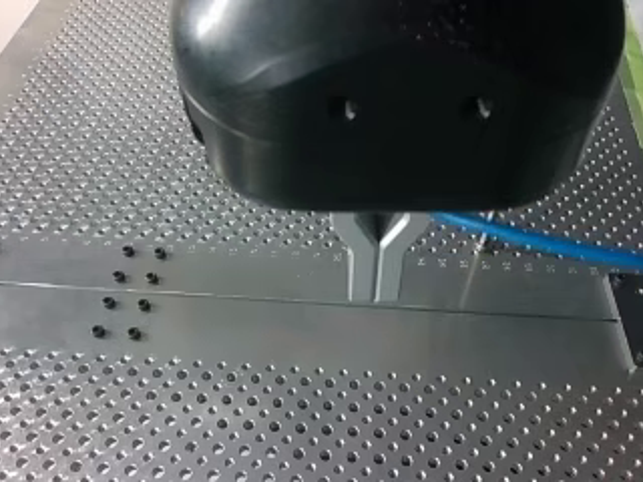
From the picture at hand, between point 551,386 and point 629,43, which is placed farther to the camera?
point 629,43

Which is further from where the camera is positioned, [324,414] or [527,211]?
[527,211]

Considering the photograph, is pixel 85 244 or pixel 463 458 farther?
pixel 85 244

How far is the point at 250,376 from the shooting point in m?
0.49

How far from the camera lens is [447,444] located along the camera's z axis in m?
0.46

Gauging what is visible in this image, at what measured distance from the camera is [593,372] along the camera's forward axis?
1.634 feet

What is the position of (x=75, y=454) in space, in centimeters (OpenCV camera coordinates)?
(-18.1, 15.7, 44.8)

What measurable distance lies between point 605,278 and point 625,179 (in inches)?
5.88

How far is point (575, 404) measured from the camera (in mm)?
478

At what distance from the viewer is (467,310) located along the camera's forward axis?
539mm

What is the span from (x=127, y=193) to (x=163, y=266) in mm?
110

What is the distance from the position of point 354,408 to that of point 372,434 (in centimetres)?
2.7

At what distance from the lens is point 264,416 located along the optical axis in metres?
0.47

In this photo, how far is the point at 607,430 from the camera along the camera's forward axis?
46.4cm

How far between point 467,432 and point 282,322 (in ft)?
0.58

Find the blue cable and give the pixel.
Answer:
[589, 254]

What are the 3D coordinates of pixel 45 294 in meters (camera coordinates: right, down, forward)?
(-0.245, 0.047, 0.546)

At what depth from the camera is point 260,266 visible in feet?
1.87
